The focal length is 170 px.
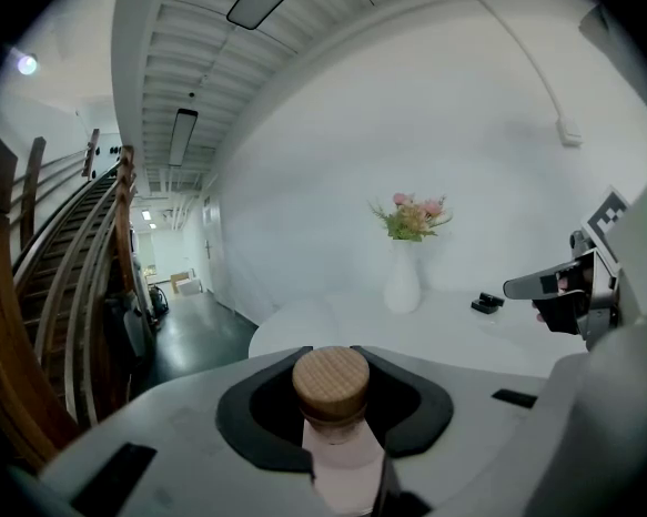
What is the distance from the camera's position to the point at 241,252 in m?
1.667

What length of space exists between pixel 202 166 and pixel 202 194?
1.992ft

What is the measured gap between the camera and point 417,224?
35.7 cm

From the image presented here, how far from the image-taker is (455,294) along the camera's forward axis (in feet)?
1.615

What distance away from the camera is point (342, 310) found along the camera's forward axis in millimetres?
479

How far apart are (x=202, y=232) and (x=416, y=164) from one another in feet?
11.478

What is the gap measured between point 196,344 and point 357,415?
2.136 meters

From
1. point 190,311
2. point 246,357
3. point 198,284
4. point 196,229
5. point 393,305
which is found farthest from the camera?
point 198,284

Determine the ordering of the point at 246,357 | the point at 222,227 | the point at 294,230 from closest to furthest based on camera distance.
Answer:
the point at 294,230
the point at 246,357
the point at 222,227

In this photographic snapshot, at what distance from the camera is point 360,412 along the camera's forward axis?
0.217 feet

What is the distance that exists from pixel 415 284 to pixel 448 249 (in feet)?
0.876

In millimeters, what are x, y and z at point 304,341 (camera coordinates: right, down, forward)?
(-41, 178, 336)

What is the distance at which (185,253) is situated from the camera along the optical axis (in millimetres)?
3530

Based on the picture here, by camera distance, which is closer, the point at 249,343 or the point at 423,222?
the point at 423,222

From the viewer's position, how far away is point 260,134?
1.232 metres

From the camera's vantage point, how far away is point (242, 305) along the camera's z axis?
1.894 m

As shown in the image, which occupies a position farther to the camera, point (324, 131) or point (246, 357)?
point (246, 357)

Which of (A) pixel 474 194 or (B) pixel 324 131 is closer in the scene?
(A) pixel 474 194

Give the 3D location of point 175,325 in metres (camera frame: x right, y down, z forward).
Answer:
(-2.093, 0.928, 1.827)

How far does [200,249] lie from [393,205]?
3.748 m

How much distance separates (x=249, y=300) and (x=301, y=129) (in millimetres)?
1650

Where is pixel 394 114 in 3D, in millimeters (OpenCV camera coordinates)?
(301, -626, 567)

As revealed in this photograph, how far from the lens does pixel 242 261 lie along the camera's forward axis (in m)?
1.680
